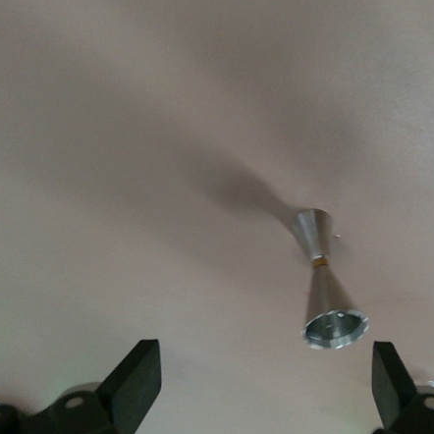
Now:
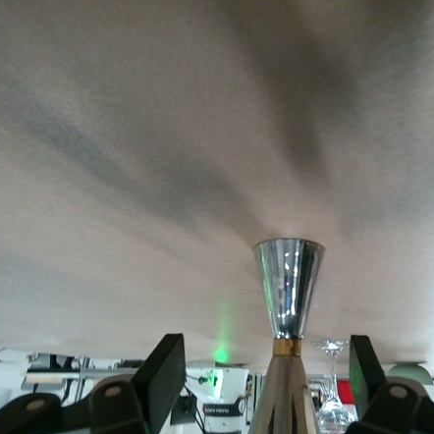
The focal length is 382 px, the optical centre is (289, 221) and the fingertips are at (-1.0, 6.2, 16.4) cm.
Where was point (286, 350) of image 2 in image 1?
[318, 263]
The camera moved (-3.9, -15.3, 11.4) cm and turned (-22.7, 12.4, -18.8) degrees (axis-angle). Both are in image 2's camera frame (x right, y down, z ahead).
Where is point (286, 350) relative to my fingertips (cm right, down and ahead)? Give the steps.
Match in image 1: (318, 263)
Lens distortion: small
Corrected for the turn = (318, 263) rotated by (22.7, -12.4, 18.8) degrees = (245, 104)
Parallax in y = 104 - 350 = -246 px
Pixels from centre = 104 - 221 = -117 px
Depth = (focal length * move down - pixels from centre * move ahead) / parallax = (382 * (-15.3) - (-117) * 11.4) / (-246) = (-5844.6 - (-1333.8)) / (-246) = -4510.8 / (-246) = 18.3 cm
Right of the camera = (x - centre x) * depth / focal length = (286 - 289) * 18.3 / 382 = -0.1 cm
Down from the camera = (y - centre y) * depth / focal length = (350 - 221) * 18.3 / 382 = 6.2 cm
From the fingertips = (right, down, depth) - fingertips = (-0.1, 6.2, 18.3) - (-1.0, 6.2, 16.4) = (0.9, 0.0, 1.9) cm
Between the fingers? no
